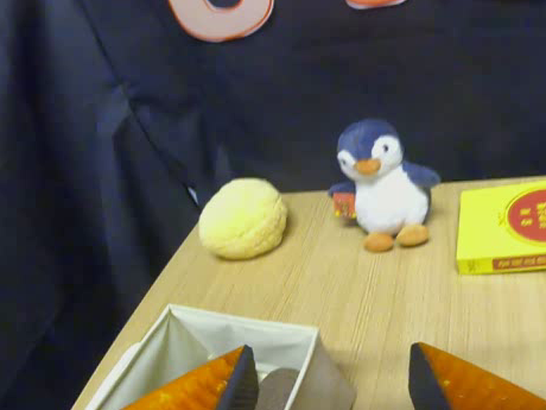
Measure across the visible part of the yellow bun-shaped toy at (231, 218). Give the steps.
True size ≈ 15.2 cm
Edge pixels: (200, 218), (286, 218)
Size in the image = 286 − 200 = 86 px
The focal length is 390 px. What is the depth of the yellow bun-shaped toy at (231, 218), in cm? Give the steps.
Distance = focal length × true size / size in the image = 390 × 15.2 / 86 = 68.9 cm
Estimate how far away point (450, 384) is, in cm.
10.6
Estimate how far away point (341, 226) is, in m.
0.709
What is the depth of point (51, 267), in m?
0.762
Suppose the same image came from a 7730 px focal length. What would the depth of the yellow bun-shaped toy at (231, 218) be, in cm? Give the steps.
Distance = focal length × true size / size in the image = 7730 × 15.2 / 86 = 1366.2 cm
